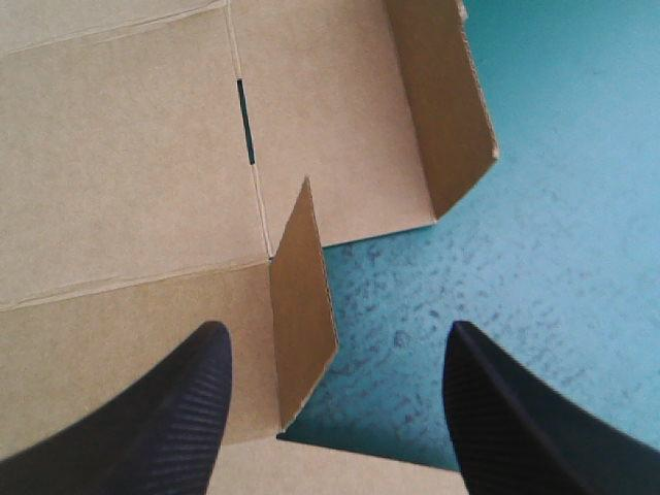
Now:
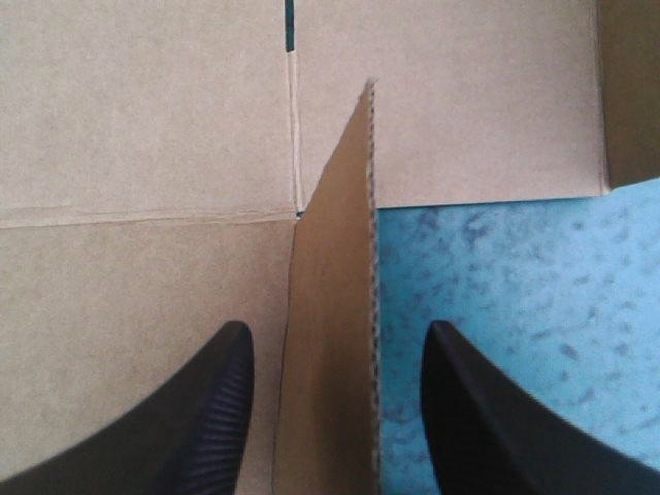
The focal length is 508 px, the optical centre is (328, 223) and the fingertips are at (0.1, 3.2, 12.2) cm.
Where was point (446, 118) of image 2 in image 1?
[347, 192]
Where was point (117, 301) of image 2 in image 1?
[161, 329]
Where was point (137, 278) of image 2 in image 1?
[173, 313]
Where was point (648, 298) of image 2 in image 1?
[468, 276]
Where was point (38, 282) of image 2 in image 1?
[103, 327]
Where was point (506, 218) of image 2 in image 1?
[389, 243]
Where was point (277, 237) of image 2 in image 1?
[259, 275]
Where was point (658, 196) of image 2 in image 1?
[464, 221]
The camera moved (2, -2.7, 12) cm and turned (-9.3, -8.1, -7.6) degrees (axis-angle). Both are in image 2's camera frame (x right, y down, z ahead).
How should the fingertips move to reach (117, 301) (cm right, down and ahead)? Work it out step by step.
Same point in image 1: (161, 329)
Lens distortion: small
With the camera's turn undone = (161, 329) rotated by (9.3, 8.1, 7.6) degrees = (233, 226)
Shift in x = 233 - 117 = 116 px
Pixels from centre = 233 - 328 = -95 px
Depth = (focal length × move right - pixels from centre × move ahead) / shift = (508 × 2 - (-95) × 12) / 116 = (1016 - (-1140)) / 116 = 2156 / 116 = 18.6 cm
Right of the camera = (x - centre x) × depth / focal length = (117 - 328) × 18.6 / 508 = -7.7 cm
Down from the camera = (y - centre y) × depth / focal length = (301 - 223) × 18.6 / 508 = 2.9 cm
From the fingertips = (right, down, depth) - fingertips = (-7.7, 2.9, 18.6) - (0.1, 3.2, 12.2) = (-7.8, -0.3, 6.4) cm
Between the fingers? no
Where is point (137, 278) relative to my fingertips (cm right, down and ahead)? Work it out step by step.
Same point in image 1: (173, 313)
Lens distortion: small
With the camera's turn undone = (173, 313) rotated by (9.3, 8.1, 7.6) degrees = (245, 213)
Shift in x = 245 - 137 = 108 px
Pixels from centre = 245 - 328 = -83 px
Depth = (focal length × move right - pixels from centre × move ahead) / shift = (508 × 2 - (-83) × 12) / 108 = (1016 - (-996)) / 108 = 2012 / 108 = 18.6 cm
Right of the camera = (x - centre x) × depth / focal length = (137 - 328) × 18.6 / 508 = -7.0 cm
Down from the camera = (y - centre y) × depth / focal length = (278 - 223) × 18.6 / 508 = 2.0 cm
From the fingertips = (right, down, depth) - fingertips = (-7.0, 2.0, 18.6) - (0.1, 3.2, 12.2) = (-7.1, -1.2, 6.4) cm
Between the fingers? no
